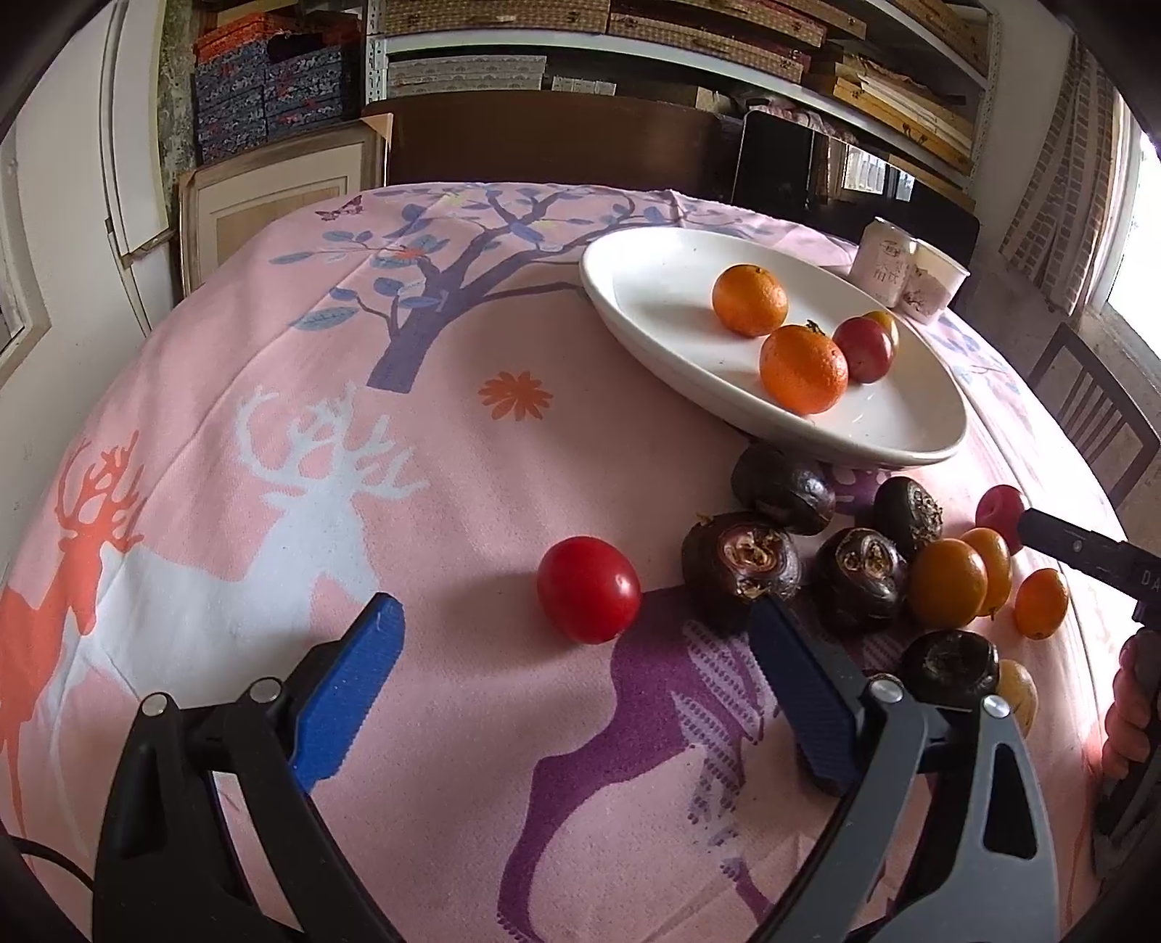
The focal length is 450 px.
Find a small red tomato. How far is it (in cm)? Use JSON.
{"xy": [586, 584], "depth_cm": 11.5}
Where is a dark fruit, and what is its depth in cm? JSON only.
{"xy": [776, 486], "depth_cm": 13.8}
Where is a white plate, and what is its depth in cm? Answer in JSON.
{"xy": [646, 279], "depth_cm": 27.5}
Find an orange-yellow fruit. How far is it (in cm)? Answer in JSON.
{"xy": [752, 302], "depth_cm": 22.5}
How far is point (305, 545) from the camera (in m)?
0.135
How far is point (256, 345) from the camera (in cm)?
20.1
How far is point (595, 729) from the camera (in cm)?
11.1
